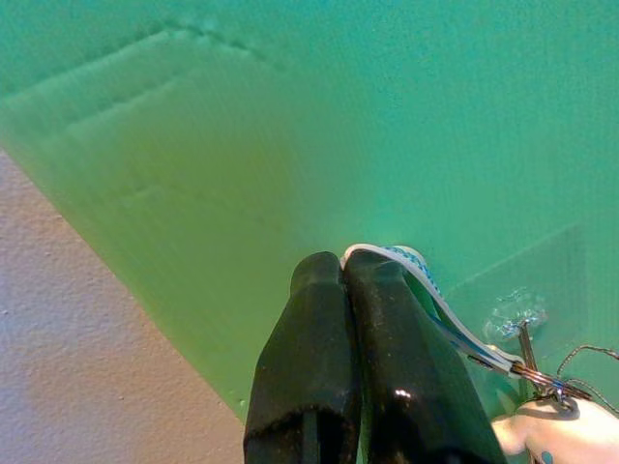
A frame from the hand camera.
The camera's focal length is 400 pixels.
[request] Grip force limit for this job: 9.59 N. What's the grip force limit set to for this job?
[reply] The grip force limit is 9.59 N.
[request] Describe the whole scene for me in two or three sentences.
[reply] Two glossy black gripper fingers reach in from the bottom over a smooth green surface, with a white-and-blue strap looped at their tips. The strap runs to some metal hardware at the lower right, next to a pale object at the edge of the frame. A textured greyish-beige surface fills the lower left.
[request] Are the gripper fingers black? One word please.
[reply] Yes
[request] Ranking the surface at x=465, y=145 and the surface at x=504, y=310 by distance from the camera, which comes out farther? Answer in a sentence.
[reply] The surface at x=504, y=310, it's more distant.
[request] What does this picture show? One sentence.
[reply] A black two-finger gripper is at a white-and-blue strap with metal hardware on its end, over a green surface.
